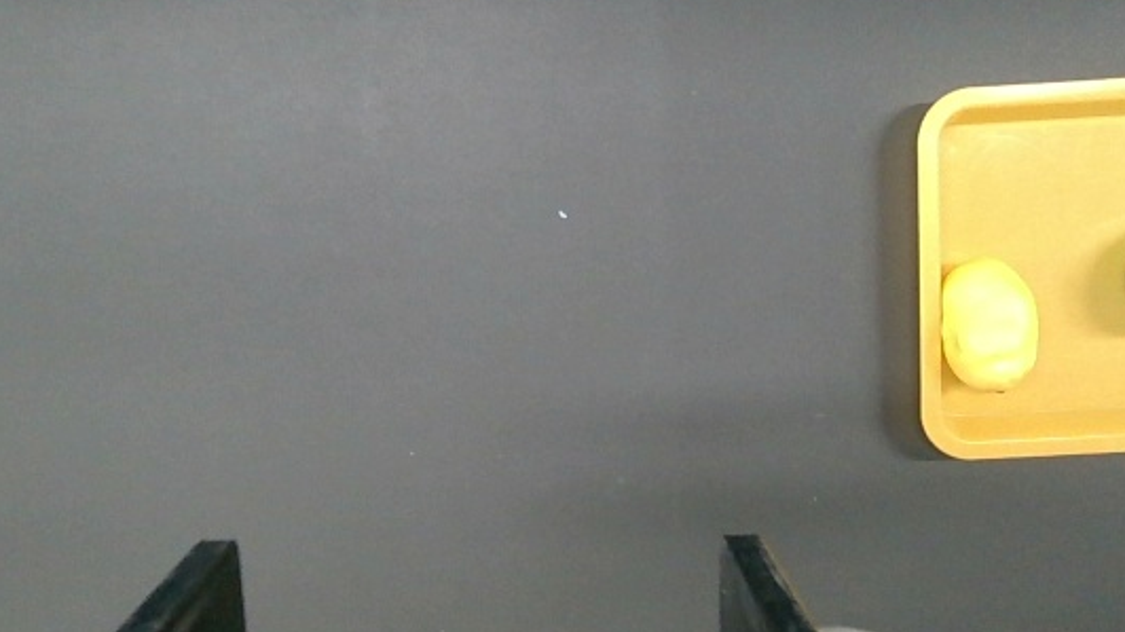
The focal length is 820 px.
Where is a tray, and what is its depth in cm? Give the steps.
Pixel: (1047, 178)
Edge pixels: (1060, 82), (1064, 452)
Size in pixels = √((1064 − 1060)² + (452 − 82)²) = 370 px
Actual size ≈ 26.4 cm
Depth = focal length × actual size ÷ size in pixels = 820 × 26.4 ÷ 370 = 58.5 cm
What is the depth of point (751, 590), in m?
0.13
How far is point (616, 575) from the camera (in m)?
0.63
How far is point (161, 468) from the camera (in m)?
0.63
